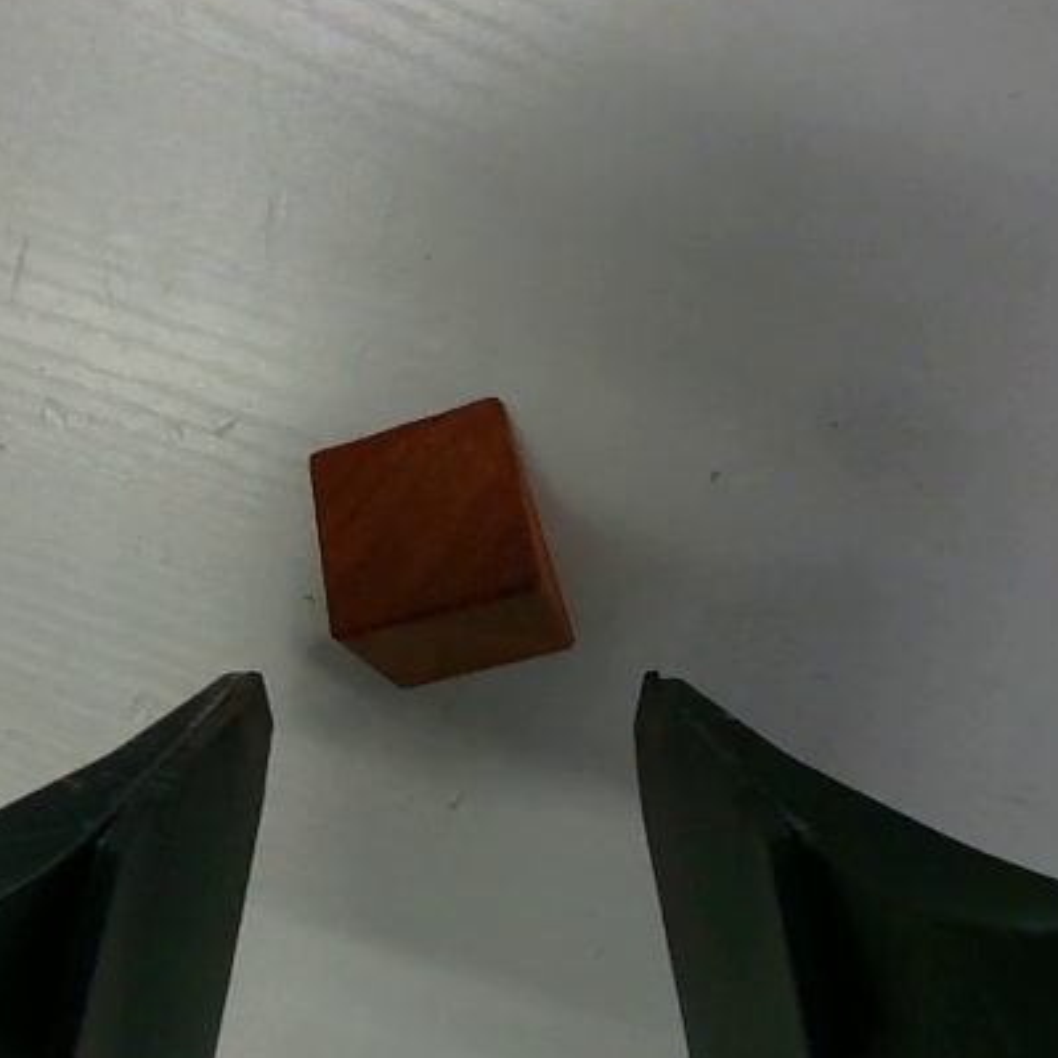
Operator: Does the orange-brown block fit in 70 mm of space side to side? Reply YES or NO.
Robot: YES
Operator: If I'm looking through this camera, how far away is the orange-brown block? Reply in plain English.
Robot: From the lens, the orange-brown block is about 140 mm away.
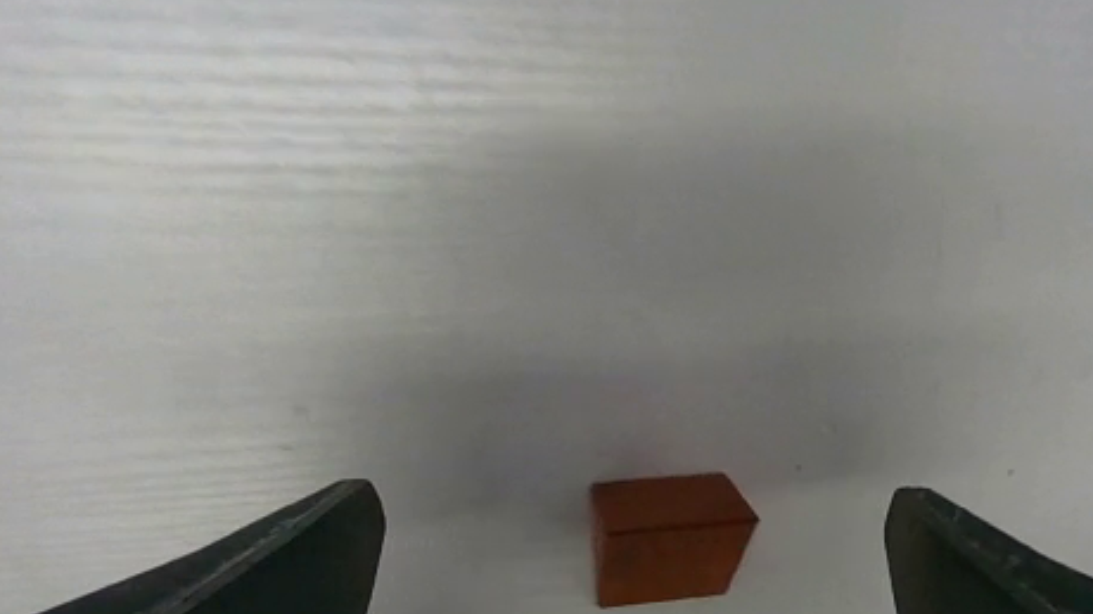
Operator: Does the small orange-brown wood block fit in 70 mm of space side to side? Reply YES or NO.
Robot: YES
Operator: If I'm looking through this camera, how far away is the small orange-brown wood block? Reply in plain English.
Robot: From the lens, the small orange-brown wood block is about 179 mm away.
